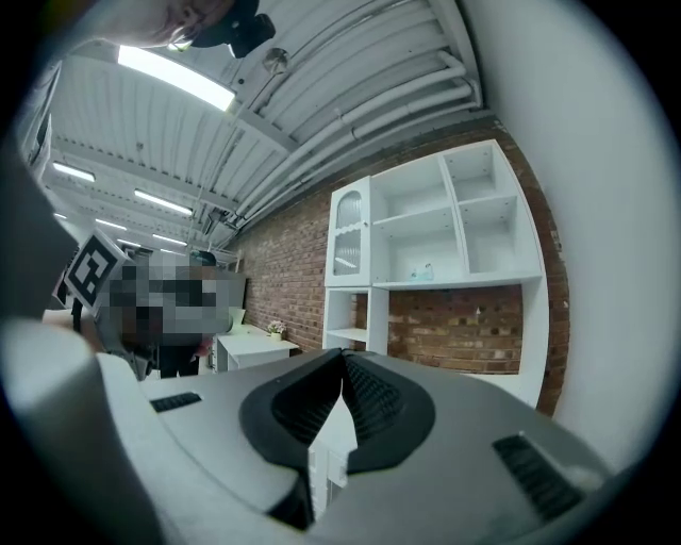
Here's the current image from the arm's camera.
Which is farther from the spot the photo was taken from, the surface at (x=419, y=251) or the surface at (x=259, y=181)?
the surface at (x=259, y=181)
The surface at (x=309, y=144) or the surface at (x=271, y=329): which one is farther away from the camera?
the surface at (x=271, y=329)
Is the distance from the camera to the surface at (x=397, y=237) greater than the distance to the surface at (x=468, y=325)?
yep
